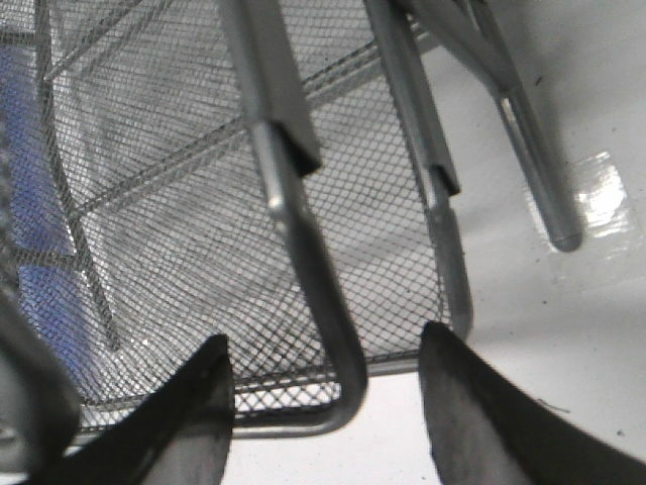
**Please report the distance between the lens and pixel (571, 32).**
The range from the camera to pixel (571, 32) is 173 millimetres.

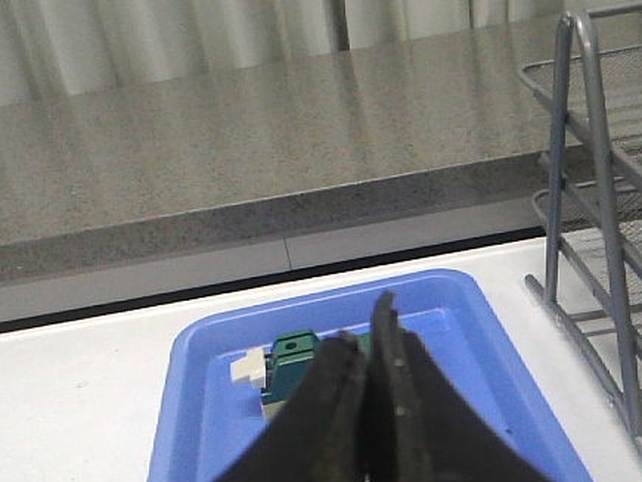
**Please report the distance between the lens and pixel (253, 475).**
The range from the camera to pixel (253, 475) is 79 millimetres.

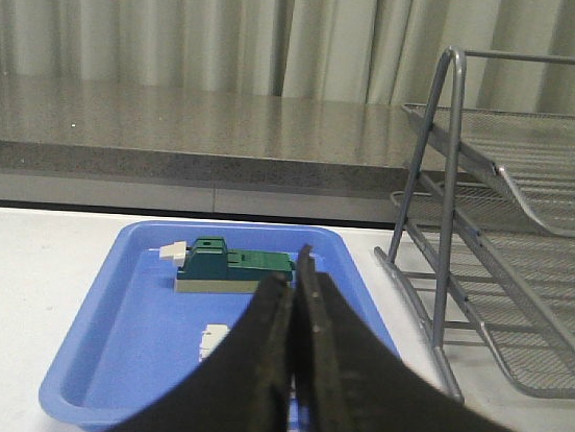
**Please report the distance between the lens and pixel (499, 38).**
The range from the camera to pixel (499, 38) is 1242 millimetres.

